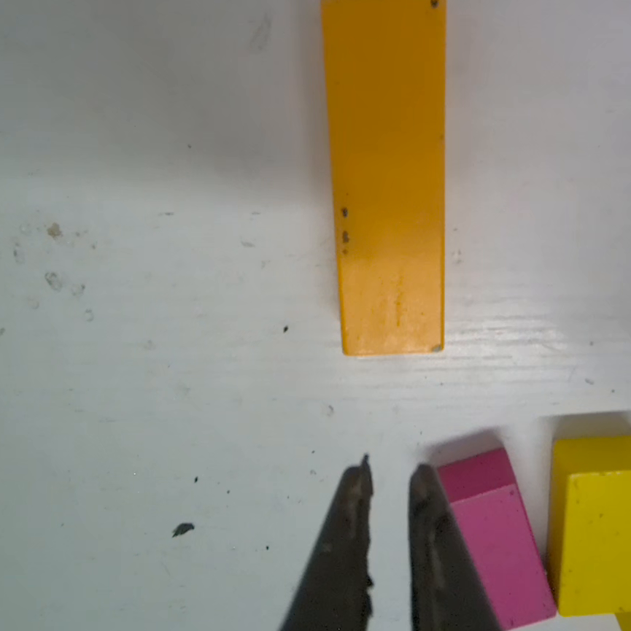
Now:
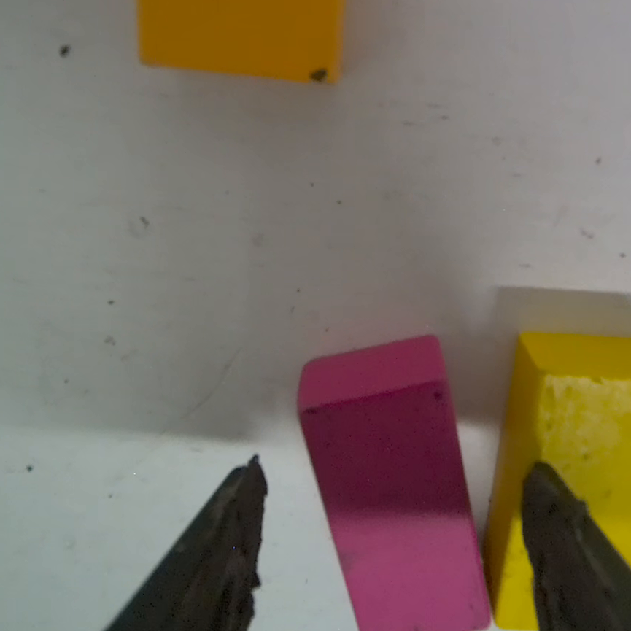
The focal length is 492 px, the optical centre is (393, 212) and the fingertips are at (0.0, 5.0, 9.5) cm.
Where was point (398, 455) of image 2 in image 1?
[491, 523]
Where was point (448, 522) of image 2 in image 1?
[524, 560]
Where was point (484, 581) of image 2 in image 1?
[550, 590]
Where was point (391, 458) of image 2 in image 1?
[488, 528]
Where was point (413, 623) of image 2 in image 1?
[509, 618]
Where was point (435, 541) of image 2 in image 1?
[518, 570]
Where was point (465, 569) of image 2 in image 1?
[538, 584]
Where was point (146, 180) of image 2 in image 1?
[332, 387]
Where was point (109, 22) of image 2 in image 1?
[309, 313]
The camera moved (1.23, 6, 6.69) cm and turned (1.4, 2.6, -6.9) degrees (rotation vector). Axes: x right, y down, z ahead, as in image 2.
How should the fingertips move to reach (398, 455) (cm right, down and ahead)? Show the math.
Match in image 1: (491, 523)
Lens distortion: small, but non-square pixels can throw off triangulation
Depth ≈ 9.5 cm
Right of the camera ≈ 0.1 cm
Down from the camera ≈ 4.4 cm
From the fingertips = (right, down, depth) - fingertips = (0.1, 4.4, 9.5) - (0.0, 5.0, 9.5) = (0.1, -0.6, 0.0) cm
Between the fingers? yes
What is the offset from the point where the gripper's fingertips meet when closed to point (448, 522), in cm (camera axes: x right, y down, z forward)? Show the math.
Match in image 1: (524, 560)
Lens distortion: small, but non-square pixels can throw off triangulation
Depth ≈ 10.1 cm
Right of the camera ≈ 1.1 cm
Down from the camera ≈ 6.0 cm
From the fingertips = (right, down, depth) - fingertips = (1.1, 6.0, 10.1) - (0.0, 5.0, 9.5) = (1.1, 1.0, 0.6) cm
Between the fingers? maybe
